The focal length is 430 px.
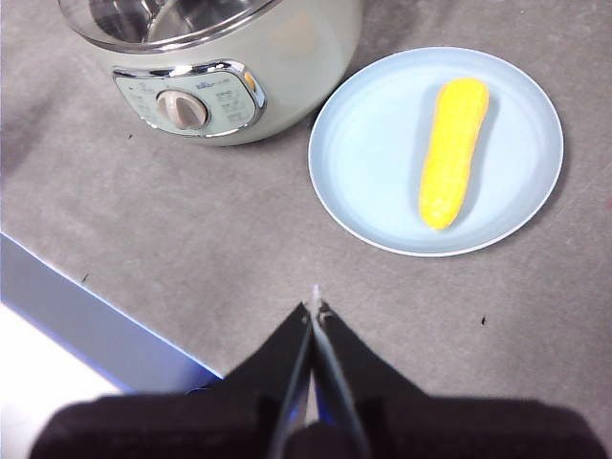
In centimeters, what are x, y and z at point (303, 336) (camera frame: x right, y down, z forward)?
(-0.2, 2.6, 10.5)

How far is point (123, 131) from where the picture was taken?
46.9 cm

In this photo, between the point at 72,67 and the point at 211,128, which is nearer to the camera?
the point at 211,128

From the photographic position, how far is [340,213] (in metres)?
0.355

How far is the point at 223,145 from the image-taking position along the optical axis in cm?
41.6

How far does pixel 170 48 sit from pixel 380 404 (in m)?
0.310

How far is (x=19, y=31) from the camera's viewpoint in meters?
0.592

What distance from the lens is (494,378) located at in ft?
0.971

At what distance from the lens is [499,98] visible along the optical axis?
1.236 feet

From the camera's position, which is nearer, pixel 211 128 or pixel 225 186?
pixel 211 128

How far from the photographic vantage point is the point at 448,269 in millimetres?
333

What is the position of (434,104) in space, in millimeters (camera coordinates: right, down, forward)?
(109, -112, 391)

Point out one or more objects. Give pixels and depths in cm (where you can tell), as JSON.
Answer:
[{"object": "blue strip", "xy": [97, 330]}, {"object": "steamer", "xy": [288, 67], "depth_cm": 34.3}, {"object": "plate", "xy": [363, 163], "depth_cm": 38.2}, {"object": "corn", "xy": [451, 152], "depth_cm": 33.3}]

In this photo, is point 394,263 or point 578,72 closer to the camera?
point 394,263

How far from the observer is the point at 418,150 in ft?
1.235

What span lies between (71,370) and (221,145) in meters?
0.237

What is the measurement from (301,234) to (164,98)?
0.155 m

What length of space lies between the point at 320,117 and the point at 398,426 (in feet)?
1.172
